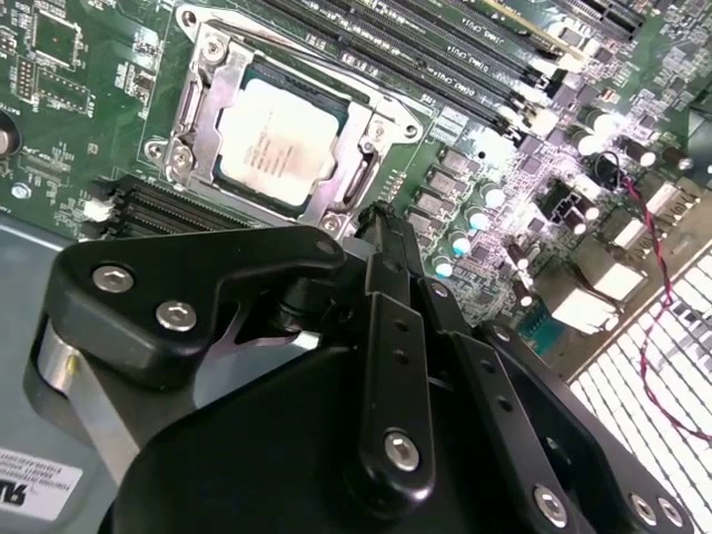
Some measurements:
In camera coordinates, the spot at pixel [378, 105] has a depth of 0.177 m.
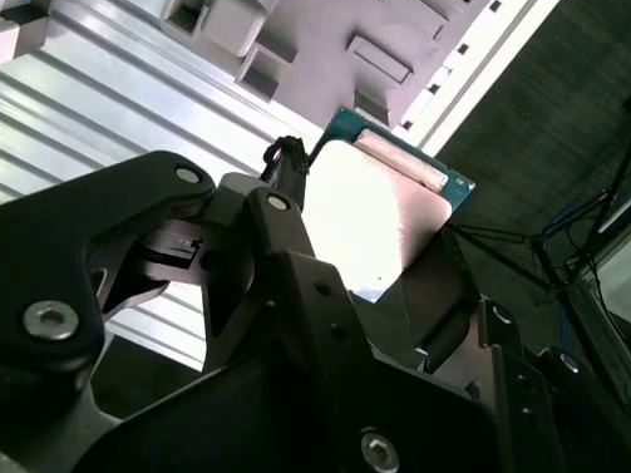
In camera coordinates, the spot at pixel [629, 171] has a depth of 1.301 m.
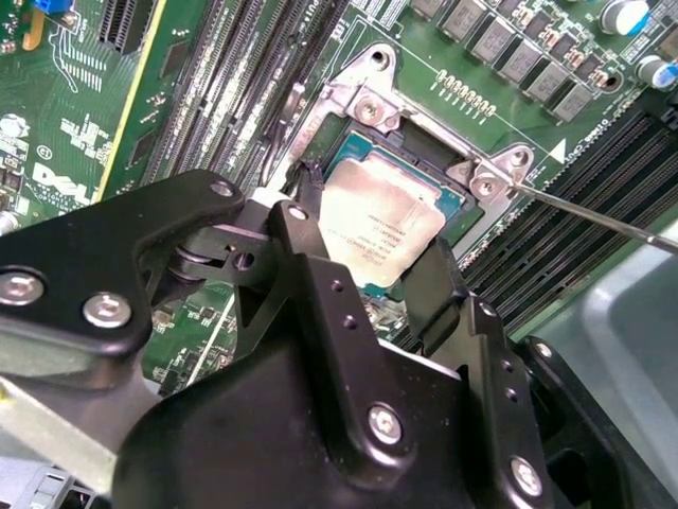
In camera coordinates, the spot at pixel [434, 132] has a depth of 0.131 m.
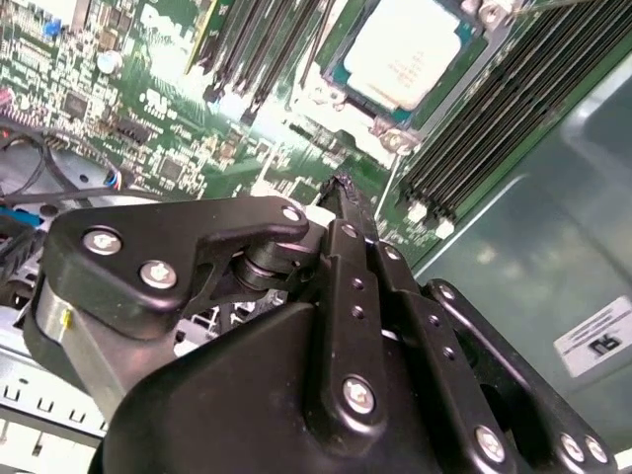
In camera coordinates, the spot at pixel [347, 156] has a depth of 0.222 m.
